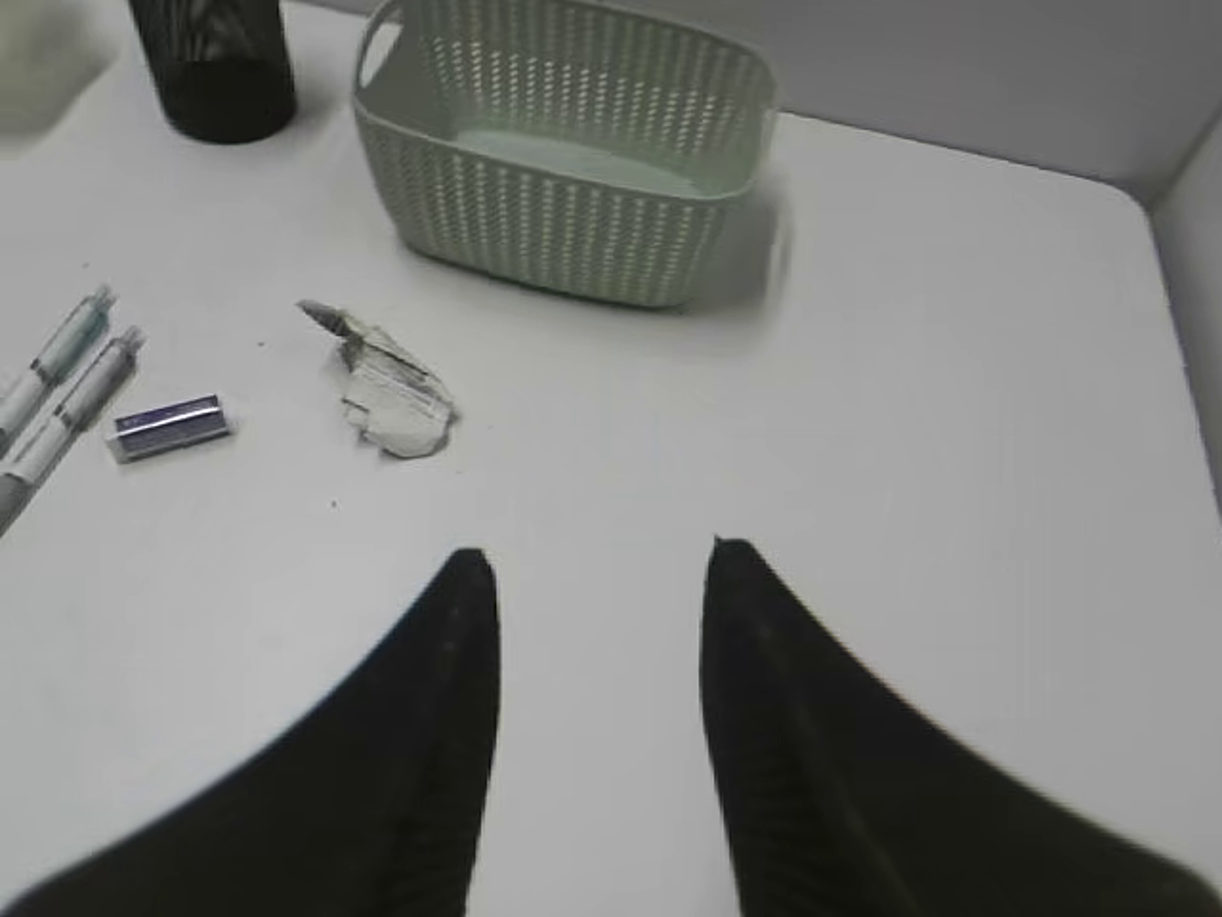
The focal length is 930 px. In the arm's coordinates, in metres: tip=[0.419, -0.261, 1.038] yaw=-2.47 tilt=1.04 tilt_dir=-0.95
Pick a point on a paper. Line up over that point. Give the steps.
Paper: pixel (386, 388)
Going straight down, the gripper lands at: (534, 915)
Gap right in the image ≈ -0.074 m
Gap up in the image ≈ 0.215 m
Image right, in the arm's axes = (cos(yaw), sin(yaw)) = (cos(-2.47), sin(-2.47)) = (-0.783, -0.622)
Image up, in the arm's axes = (-sin(yaw), cos(yaw)) = (0.622, -0.783)
Move = gap right * image right + gap up * image up = -0.074 * (-0.783, -0.622) + 0.215 * (0.622, -0.783) = (0.192, -0.122) m
Goal = tip + move = (0.419, -0.261) + (0.192, -0.122) = (0.611, -0.383) m
Distance to move = sqrt(0.192^2 + (-0.122)^2) = 0.227 m
Lined up to begin with (within 0.02 m)? 0.227 >= 0.02, so no
